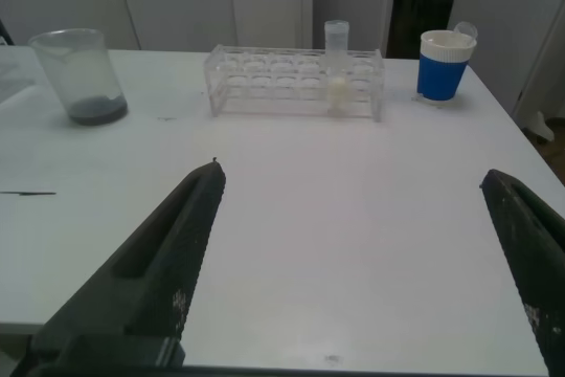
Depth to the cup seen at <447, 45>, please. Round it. 50cm
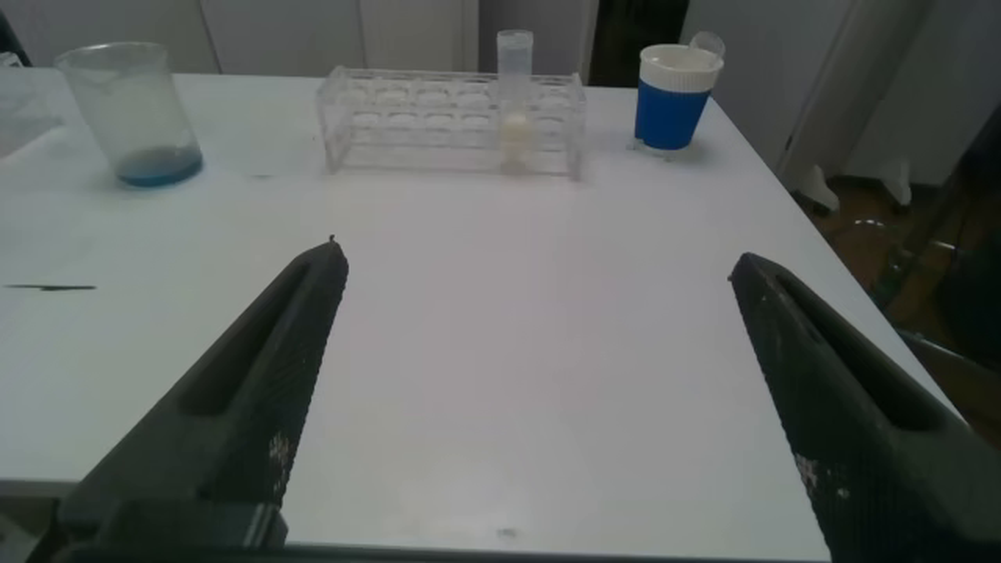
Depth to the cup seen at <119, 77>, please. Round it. 39cm
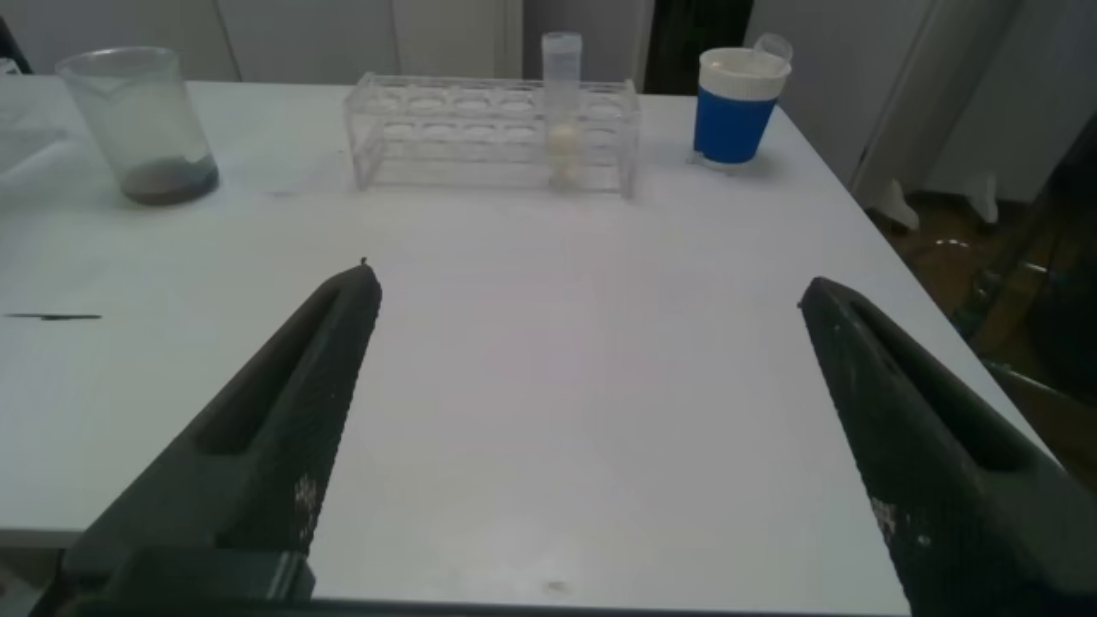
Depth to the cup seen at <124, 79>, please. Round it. 39cm
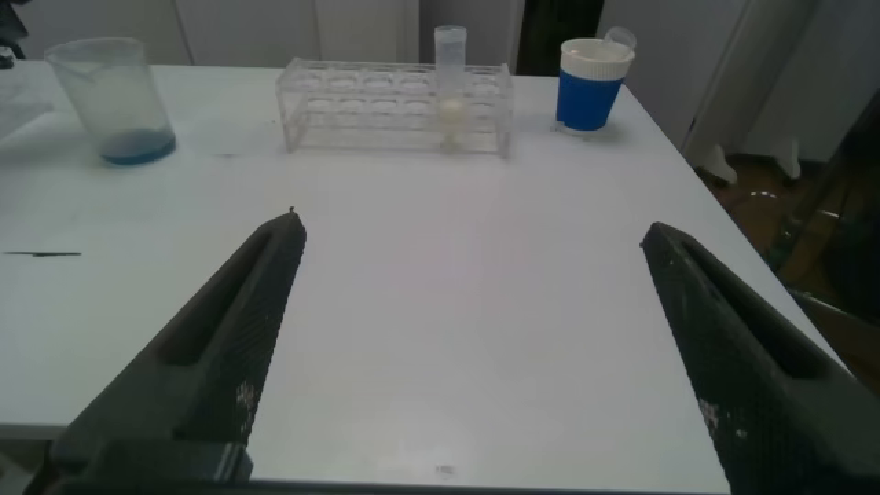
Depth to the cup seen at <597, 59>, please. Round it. 50cm
